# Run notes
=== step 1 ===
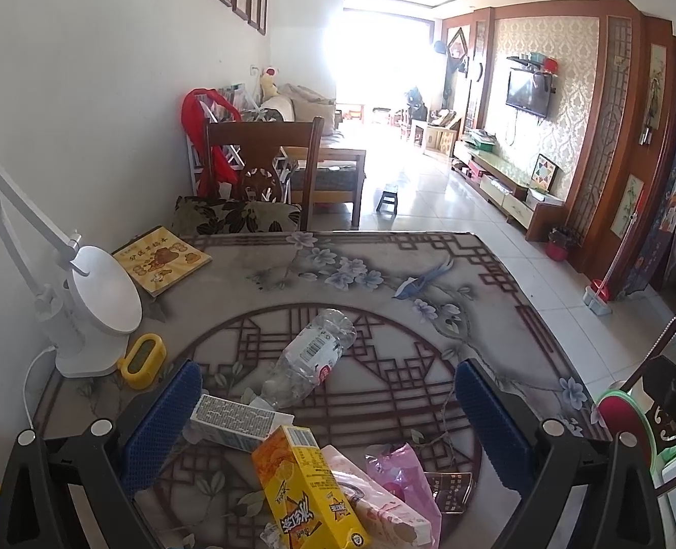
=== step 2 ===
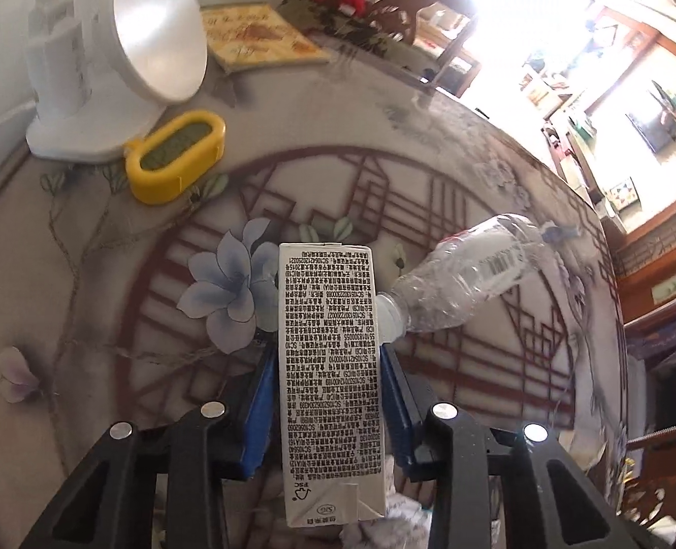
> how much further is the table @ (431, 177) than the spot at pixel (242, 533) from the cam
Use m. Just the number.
0.18
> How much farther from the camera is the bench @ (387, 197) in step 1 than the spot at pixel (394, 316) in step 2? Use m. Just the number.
2.35
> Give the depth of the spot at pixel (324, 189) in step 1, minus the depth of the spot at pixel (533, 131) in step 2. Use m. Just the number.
-0.53
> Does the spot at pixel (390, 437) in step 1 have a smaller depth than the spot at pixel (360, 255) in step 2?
no
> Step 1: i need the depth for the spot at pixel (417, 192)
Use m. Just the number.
2.96
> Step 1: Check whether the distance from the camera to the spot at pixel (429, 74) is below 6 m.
yes
